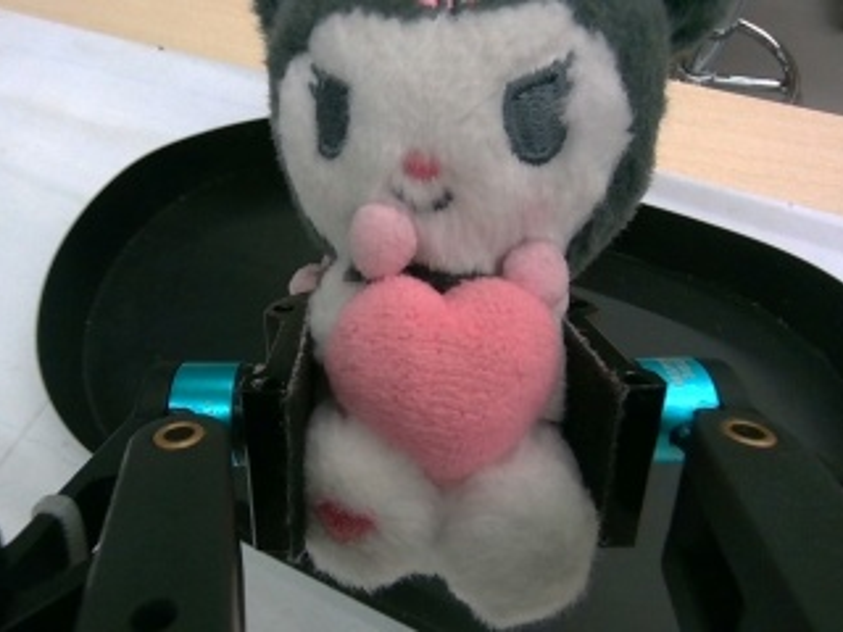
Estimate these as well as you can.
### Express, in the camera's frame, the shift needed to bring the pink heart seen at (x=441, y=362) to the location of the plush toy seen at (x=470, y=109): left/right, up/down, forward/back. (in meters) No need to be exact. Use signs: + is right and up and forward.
(+0.00, +0.03, +0.00)

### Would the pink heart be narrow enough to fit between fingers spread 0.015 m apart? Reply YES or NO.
NO

